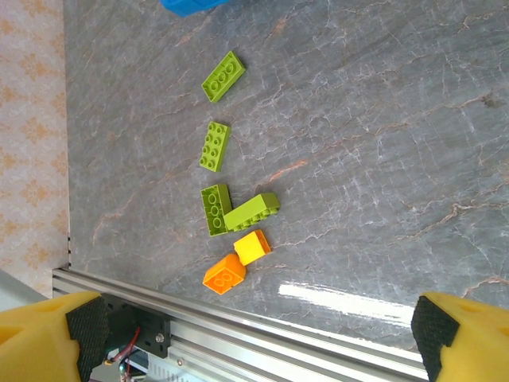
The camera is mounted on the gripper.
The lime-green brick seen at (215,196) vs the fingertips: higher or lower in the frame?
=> Higher.
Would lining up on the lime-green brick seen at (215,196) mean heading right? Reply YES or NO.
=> NO.
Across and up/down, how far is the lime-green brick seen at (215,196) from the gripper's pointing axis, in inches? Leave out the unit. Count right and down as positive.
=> -2.2, 4.6
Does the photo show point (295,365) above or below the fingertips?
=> Below.
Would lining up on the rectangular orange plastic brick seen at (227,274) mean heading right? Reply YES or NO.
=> NO.
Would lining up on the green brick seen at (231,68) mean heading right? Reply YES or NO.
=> NO.
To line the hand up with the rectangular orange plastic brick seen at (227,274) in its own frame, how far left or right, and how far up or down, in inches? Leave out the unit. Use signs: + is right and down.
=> -1.5, 7.7
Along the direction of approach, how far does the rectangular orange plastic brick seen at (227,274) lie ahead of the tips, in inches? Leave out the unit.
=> 9.2
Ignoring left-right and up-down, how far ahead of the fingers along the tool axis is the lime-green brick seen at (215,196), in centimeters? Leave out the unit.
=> 29.3
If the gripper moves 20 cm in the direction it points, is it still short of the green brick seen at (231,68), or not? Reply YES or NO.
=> YES.
